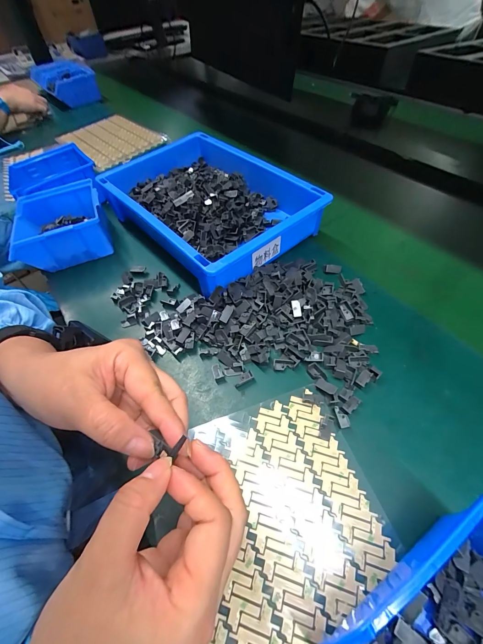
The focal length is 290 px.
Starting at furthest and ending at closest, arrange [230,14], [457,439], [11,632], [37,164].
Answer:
[230,14]
[37,164]
[457,439]
[11,632]

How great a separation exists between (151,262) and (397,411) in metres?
0.36

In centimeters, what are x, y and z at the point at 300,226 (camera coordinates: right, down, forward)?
(7.8, -12.6, 38.0)

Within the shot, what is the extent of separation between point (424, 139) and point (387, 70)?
0.26 metres

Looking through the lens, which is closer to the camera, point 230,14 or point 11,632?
point 11,632

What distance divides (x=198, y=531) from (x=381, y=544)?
0.17 meters

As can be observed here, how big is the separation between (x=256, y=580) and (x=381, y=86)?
39.77 inches

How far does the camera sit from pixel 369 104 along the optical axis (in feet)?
2.11

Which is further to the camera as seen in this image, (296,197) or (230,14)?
(230,14)

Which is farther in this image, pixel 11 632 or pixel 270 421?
pixel 270 421

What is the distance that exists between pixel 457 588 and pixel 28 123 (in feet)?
3.59

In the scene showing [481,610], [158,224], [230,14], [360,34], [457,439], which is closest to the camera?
[481,610]

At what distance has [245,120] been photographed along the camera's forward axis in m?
0.75

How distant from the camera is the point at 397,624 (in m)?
0.19

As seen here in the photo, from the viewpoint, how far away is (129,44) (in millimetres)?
982

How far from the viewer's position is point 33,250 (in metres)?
0.38

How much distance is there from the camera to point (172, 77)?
0.92 meters

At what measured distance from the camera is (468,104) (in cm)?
64.9

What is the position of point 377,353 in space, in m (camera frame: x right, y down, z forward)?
(0.149, 0.034, 0.318)

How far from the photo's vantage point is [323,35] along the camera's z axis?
0.78m

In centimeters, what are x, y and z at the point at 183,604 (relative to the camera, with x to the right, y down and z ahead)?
(-2.4, 11.7, 12.1)

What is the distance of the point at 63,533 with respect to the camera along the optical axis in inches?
8.05

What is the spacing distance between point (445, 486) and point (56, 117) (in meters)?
1.05
